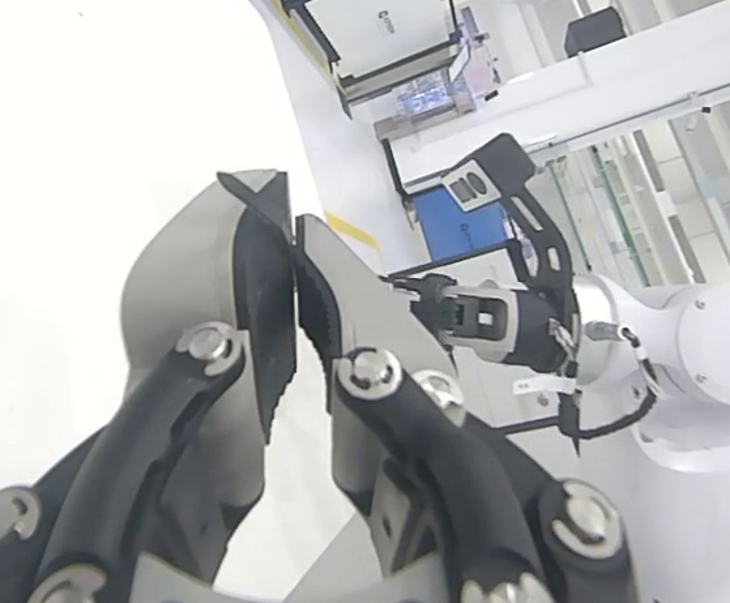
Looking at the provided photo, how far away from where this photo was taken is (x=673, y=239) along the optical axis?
4.813m

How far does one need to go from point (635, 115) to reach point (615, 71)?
27.8cm

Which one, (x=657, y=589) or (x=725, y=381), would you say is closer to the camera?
(x=725, y=381)

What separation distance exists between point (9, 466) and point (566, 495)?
0.199 meters

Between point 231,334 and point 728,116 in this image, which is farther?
point 728,116

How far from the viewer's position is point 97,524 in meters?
0.070

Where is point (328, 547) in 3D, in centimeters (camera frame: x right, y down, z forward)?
(-2.9, 17.7, 46.4)

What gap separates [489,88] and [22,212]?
407.7 cm

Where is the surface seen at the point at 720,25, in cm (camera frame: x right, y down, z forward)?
(181.7, -142.5, 312.9)

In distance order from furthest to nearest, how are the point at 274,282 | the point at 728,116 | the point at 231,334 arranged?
the point at 728,116, the point at 274,282, the point at 231,334

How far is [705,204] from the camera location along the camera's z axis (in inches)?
185.17

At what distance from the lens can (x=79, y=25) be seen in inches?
12.34

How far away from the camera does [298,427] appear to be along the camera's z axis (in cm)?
47.9

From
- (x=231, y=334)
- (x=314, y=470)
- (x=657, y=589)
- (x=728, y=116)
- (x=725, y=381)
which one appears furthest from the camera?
(x=728, y=116)

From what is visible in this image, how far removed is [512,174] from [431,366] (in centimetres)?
28.6

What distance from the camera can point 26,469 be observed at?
21.5 centimetres

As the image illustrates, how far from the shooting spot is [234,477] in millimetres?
100

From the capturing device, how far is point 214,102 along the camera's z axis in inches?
19.35

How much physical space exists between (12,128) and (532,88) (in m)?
3.855

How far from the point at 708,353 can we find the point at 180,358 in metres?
0.358

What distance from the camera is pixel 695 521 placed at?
410mm

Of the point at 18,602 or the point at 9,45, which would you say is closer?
the point at 18,602

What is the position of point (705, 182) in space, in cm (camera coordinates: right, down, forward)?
(248.0, -90.1, 463.9)
